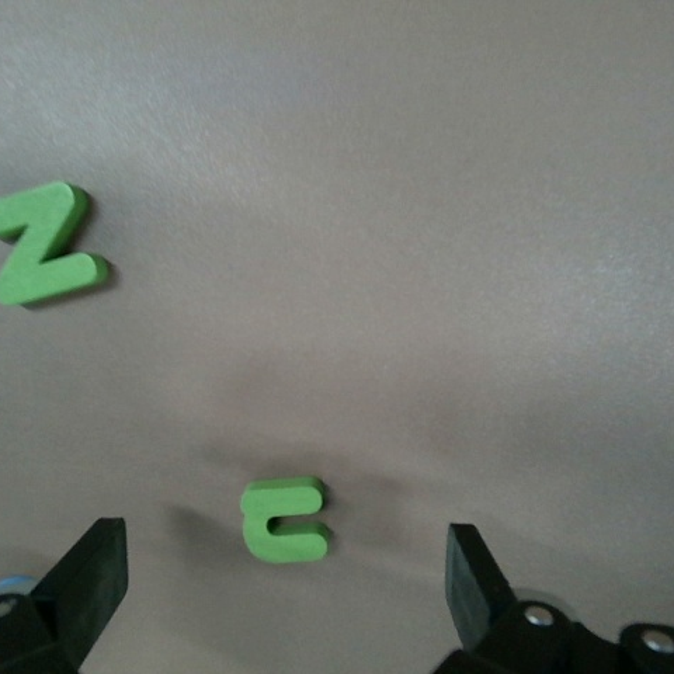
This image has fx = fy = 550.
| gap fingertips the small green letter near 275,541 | 6mm. |
